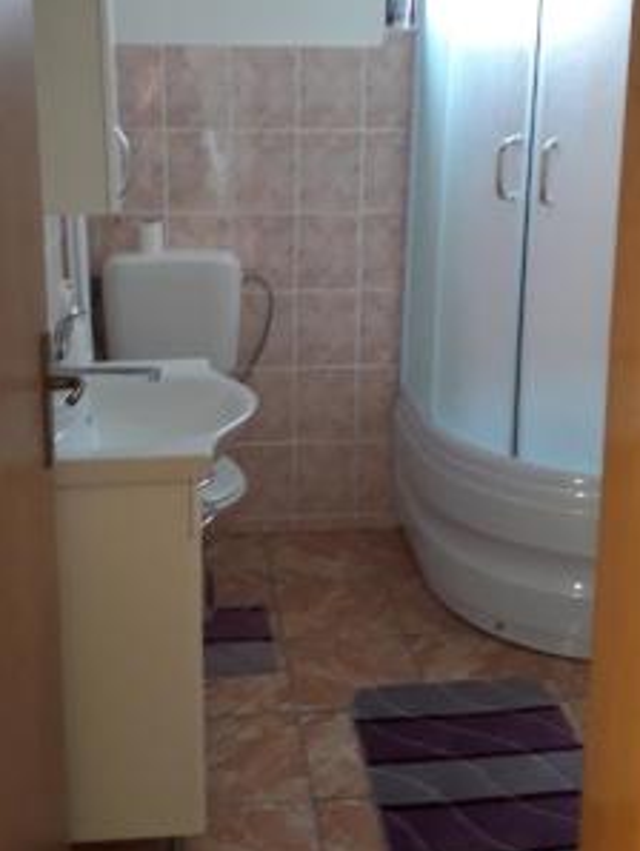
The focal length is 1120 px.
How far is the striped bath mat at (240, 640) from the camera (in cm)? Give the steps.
Edge pixels: (239, 604), (239, 676)
Real size ≈ 18.8 cm
Apparent size = 676 - 604 = 72 px
Depth = focal length * real size / apparent size = 1120 * 18.8 / 72 = 292.4 cm
